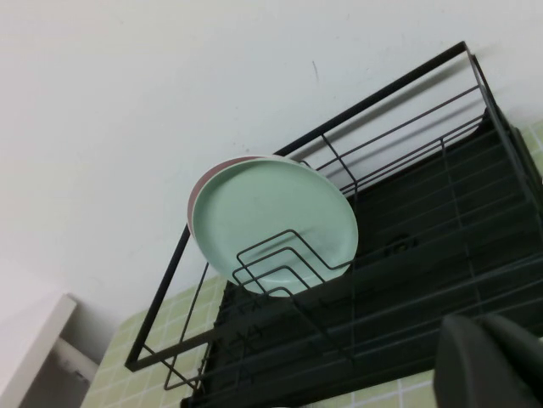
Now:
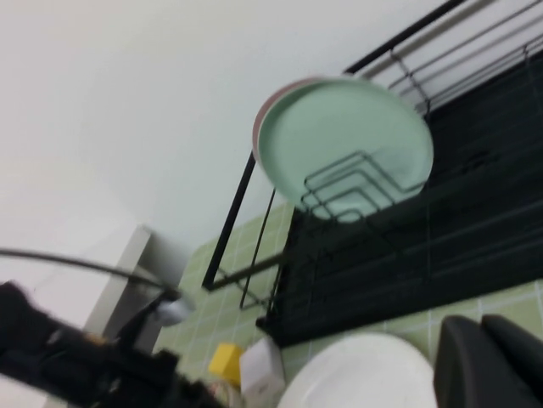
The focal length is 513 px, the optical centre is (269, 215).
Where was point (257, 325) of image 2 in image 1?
[182, 405]
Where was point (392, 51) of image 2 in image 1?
[323, 136]
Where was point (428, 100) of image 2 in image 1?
[355, 182]
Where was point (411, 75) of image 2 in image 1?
[340, 158]
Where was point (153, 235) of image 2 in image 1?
[79, 303]
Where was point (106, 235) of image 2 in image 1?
[27, 304]
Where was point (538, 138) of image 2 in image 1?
[453, 224]
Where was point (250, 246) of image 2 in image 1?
[181, 318]
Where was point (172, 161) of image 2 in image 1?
[104, 228]
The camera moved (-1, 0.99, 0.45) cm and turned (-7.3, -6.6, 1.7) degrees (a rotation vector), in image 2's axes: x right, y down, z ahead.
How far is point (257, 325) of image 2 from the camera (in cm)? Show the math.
Match in image 1: (182, 405)
Lens distortion: small
Without the rotation = (182, 405) rotated by (7.3, 6.6, -1.7) degrees = (248, 333)
Disparity in x = 248 - 257 = -9 px, too small to triangulate
Depth ≈ 61.2 cm
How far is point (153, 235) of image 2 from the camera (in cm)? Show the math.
Match in image 1: (79, 303)
Lens distortion: small
Without the rotation = (79, 303) rotated by (7.3, 6.6, -1.7) degrees = (147, 239)
Disparity in x = 147 - 153 = -6 px, too small to triangulate
Depth ≈ 105.8 cm
